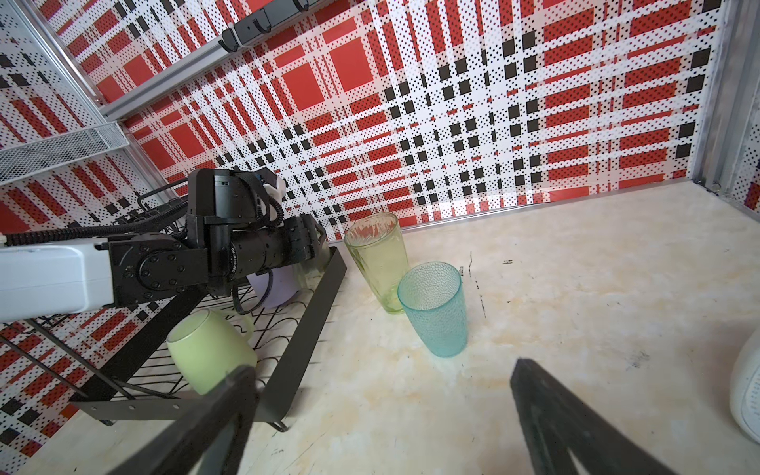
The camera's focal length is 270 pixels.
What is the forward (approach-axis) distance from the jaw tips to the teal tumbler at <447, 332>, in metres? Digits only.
0.171
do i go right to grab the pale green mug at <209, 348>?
no
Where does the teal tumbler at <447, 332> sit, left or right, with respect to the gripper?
right
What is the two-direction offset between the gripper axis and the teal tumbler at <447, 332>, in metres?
0.075 to the right; 0.149 down
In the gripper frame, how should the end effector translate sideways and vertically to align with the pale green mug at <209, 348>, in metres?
0.235 to the left; 0.201 down
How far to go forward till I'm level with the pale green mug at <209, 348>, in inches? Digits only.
7.5
